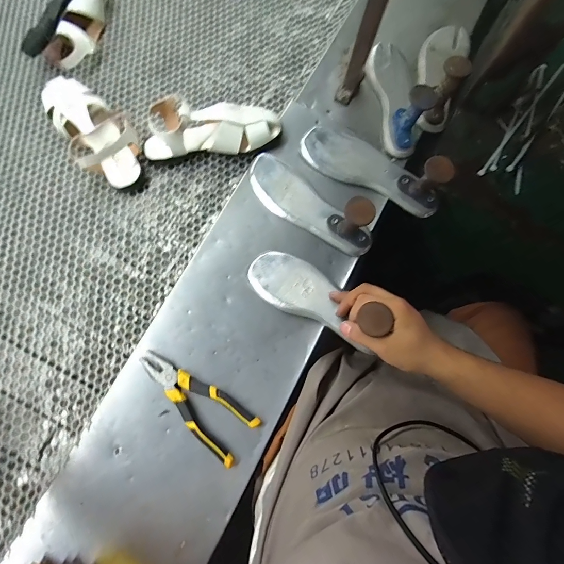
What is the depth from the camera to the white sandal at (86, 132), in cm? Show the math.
Edge pixels: (40, 97), (141, 169)
Physical span parallel to the image plane ≈ 22.0 cm
Span in pixels = √((141 - 40)² + (169 - 97)²) = 124 px
Focal length ≈ 330 px
Depth = focal length × physical span / span in pixels = 330 × 22.0 / 124 = 58.5 cm
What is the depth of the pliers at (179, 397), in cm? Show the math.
Edge pixels: (148, 350), (252, 428)
Physical span parallel to the image plane ≈ 19.0 cm
Span in pixels = √((252 - 148)² + (428 - 350)²) = 130 px
Depth = focal length × physical span / span in pixels = 330 × 19.0 / 130 = 48.2 cm
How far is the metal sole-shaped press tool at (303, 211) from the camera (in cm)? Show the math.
Edge pixels: (251, 165), (363, 254)
Physical span parallel to the image plane ≈ 22.6 cm
Span in pixels = √((363 - 251)² + (254 - 165)²) = 143 px
Depth = focal length × physical span / span in pixels = 330 × 22.6 / 143 = 52.2 cm
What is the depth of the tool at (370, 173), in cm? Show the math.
Edge pixels: (302, 136), (437, 205)
Physical span parallel to the image plane ≈ 24.9 cm
Span in pixels = √((437 - 302)² + (205 - 136)²) = 152 px
Depth = focal length × physical span / span in pixels = 330 × 24.9 / 152 = 54.1 cm
